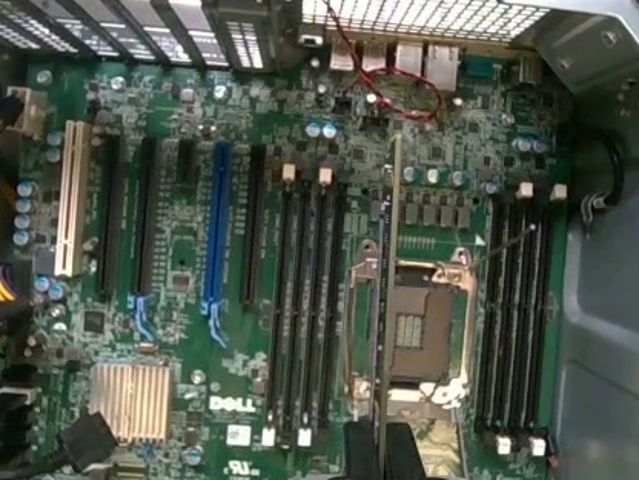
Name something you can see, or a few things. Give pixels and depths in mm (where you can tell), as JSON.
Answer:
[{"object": "ram", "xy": [392, 268]}, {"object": "CPU socket", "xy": [430, 322], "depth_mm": 360}]

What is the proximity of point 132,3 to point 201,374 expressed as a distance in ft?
0.681

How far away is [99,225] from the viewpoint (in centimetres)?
34.9

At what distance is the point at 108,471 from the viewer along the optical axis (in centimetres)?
35.7

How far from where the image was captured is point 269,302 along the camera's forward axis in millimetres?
357

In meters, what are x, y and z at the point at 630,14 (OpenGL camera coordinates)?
(0.117, 0.084, -0.220)

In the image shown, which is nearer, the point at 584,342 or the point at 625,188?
the point at 625,188

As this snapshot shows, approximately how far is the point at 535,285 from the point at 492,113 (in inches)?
4.18

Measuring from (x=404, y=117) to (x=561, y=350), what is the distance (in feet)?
0.547

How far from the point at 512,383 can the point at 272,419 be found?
0.144 m

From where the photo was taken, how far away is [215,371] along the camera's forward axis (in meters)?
0.357

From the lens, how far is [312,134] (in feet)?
1.131

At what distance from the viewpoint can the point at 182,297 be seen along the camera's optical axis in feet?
1.163

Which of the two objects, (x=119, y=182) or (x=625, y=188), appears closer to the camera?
(x=625, y=188)

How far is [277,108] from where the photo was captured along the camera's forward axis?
351 millimetres

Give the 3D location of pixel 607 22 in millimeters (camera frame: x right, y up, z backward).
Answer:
(114, 86, -231)

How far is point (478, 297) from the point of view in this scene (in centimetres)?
36.1
